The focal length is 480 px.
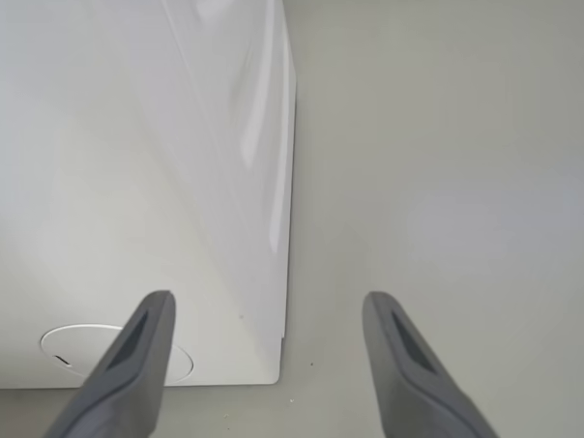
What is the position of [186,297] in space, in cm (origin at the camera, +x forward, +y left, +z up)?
(24.5, 5.5, -4.2)

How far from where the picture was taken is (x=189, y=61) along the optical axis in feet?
0.660

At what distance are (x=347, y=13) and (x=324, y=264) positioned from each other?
45.1cm

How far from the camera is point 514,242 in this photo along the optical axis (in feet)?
1.387

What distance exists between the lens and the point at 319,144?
21.36 inches

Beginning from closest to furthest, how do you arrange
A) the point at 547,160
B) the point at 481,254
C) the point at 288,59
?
the point at 481,254, the point at 547,160, the point at 288,59

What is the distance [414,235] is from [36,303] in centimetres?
31.9

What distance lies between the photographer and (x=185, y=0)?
20.2cm

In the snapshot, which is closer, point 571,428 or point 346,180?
point 571,428

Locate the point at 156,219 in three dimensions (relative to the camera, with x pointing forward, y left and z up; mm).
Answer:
(198, 57, 0)

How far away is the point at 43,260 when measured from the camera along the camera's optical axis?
8.82 inches

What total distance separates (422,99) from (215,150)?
401mm

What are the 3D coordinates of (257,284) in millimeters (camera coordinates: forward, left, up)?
(294, 21, -42)

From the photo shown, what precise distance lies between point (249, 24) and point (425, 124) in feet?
0.879

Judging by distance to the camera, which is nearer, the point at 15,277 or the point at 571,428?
the point at 15,277

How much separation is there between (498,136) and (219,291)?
386 mm

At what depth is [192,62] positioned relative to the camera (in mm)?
206

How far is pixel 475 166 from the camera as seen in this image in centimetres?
48.7

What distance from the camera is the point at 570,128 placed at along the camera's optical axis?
1.645ft

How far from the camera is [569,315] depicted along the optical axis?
37.2 centimetres

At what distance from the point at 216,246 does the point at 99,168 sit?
67 mm

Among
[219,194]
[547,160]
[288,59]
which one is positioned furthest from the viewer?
[288,59]

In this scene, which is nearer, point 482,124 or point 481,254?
point 481,254
